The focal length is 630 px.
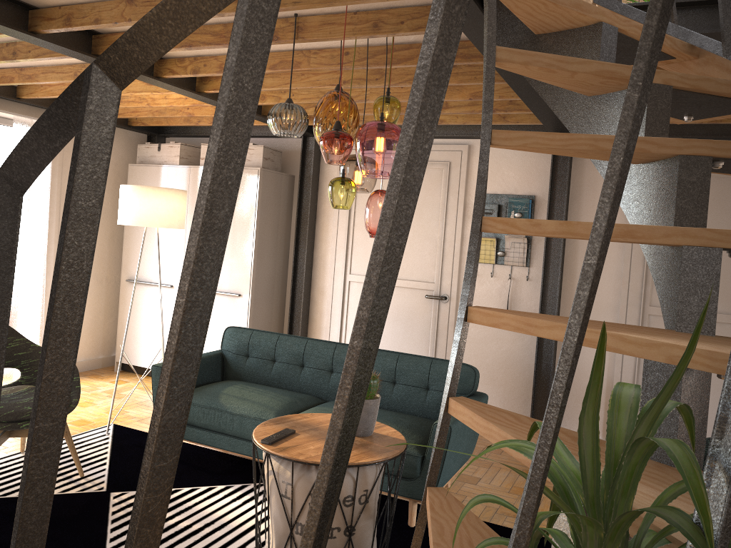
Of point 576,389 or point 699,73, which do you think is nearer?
point 699,73

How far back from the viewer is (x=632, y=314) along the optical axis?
184 inches

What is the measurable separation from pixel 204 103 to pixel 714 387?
4.22m

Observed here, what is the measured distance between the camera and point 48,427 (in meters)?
0.79

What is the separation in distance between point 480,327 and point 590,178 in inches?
57.5

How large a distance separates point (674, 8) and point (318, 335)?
165 inches

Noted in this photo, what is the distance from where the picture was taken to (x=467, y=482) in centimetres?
395

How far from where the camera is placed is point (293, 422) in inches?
115

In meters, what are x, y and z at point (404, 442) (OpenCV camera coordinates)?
(0.17, 0.85, 2.76)

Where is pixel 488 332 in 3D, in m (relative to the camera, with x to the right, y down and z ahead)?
(1.00, 0.70, 5.14)

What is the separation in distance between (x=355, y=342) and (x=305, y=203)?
5214 millimetres

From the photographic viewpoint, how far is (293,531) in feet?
8.21

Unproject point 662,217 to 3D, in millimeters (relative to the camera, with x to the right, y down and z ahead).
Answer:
(774, -76, 1646)

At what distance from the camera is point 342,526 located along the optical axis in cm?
249

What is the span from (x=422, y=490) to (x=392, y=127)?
182 centimetres

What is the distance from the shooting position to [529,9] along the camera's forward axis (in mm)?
1901

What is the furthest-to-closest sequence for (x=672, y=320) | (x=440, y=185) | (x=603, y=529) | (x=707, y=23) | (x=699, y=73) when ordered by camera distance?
(x=440, y=185)
(x=707, y=23)
(x=699, y=73)
(x=672, y=320)
(x=603, y=529)

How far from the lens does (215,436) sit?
12.3 ft

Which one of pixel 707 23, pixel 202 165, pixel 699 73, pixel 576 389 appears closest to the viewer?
pixel 699 73

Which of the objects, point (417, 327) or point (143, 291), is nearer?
point (417, 327)

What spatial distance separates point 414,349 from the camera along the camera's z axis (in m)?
5.40

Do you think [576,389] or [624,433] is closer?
[624,433]

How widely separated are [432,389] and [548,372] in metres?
1.46
